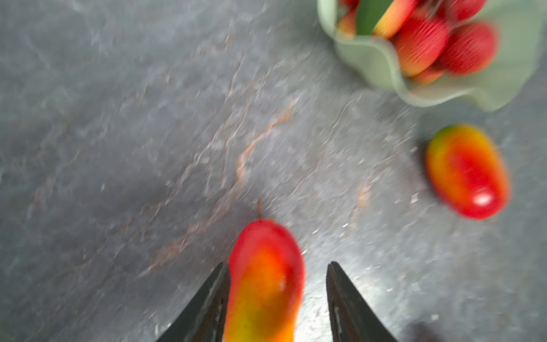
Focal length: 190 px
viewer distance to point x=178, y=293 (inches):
5
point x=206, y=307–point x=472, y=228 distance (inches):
10
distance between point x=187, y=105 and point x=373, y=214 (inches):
7
